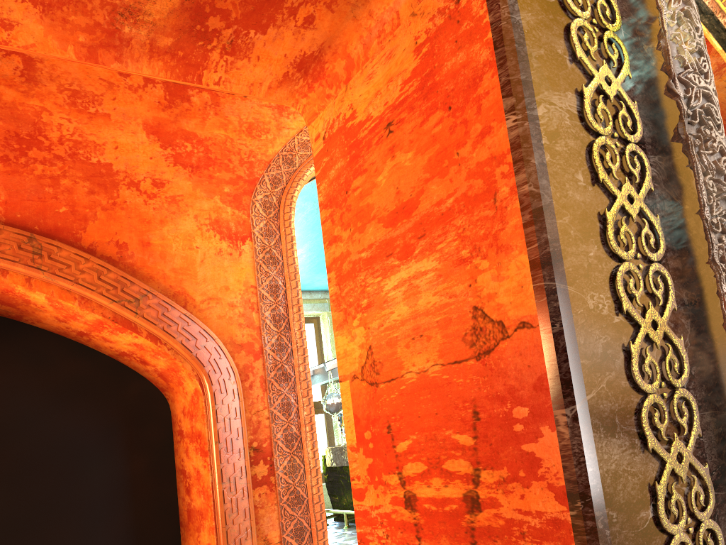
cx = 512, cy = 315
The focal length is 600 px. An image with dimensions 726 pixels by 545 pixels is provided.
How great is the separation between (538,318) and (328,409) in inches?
332

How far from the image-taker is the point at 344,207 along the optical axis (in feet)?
6.91

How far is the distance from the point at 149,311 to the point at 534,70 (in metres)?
3.18

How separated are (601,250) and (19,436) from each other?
13.5 feet

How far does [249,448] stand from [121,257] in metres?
1.42

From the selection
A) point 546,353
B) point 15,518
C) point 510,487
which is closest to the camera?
point 546,353

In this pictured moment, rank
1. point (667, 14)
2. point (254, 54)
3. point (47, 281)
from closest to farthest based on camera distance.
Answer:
point (667, 14), point (254, 54), point (47, 281)

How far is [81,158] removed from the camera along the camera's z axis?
3629 millimetres

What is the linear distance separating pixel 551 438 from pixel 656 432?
303 millimetres

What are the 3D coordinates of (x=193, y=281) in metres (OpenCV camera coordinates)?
(-2.04, -0.22, 3.90)

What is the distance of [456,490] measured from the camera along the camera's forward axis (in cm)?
165

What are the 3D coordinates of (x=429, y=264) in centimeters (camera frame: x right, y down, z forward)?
(-23, -15, 172)

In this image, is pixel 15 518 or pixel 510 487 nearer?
pixel 510 487

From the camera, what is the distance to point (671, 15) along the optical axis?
1.80 m

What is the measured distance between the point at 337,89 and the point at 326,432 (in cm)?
1121

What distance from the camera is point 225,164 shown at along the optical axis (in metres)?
4.19

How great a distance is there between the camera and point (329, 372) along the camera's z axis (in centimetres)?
941

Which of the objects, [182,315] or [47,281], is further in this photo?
[182,315]

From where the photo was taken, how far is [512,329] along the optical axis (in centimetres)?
147

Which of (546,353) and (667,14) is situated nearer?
(546,353)

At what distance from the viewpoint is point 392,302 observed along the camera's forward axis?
1.88m

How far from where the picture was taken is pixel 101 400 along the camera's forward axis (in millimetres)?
4121

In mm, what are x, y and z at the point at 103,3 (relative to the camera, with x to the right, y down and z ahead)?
(-1109, -843, 1631)
